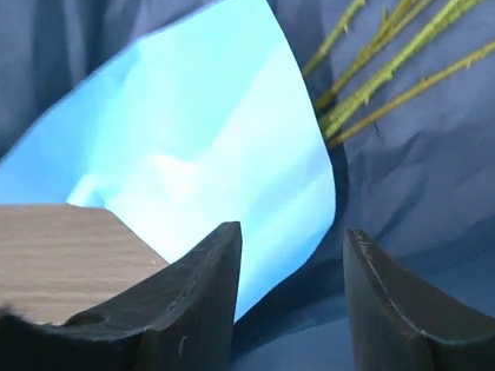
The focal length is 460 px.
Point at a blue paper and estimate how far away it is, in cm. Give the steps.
Pixel: (191, 136)
Edges: (88, 78), (268, 290)
Apparent span = √((268 − 88)² + (290 − 78)²) = 278 px
Real span ≈ 16.7 cm
Distance = focal length × real span ÷ apparent span = 460 × 16.7 ÷ 278 = 27.6 cm
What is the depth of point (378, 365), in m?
0.09
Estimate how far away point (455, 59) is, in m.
0.27
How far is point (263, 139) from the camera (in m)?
0.29
